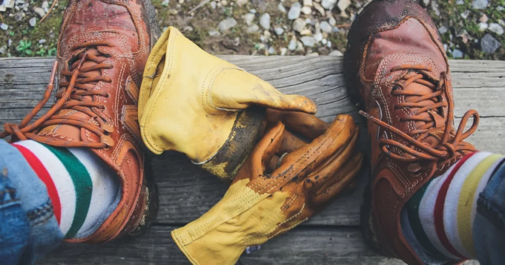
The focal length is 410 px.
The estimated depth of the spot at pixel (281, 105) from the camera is 0.439 metres.
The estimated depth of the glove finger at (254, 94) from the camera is 0.425 metres.
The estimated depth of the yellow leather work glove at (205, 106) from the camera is 0.418 metres.
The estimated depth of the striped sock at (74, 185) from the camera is 0.389 metres.
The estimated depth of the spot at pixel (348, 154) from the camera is 0.468 metres.
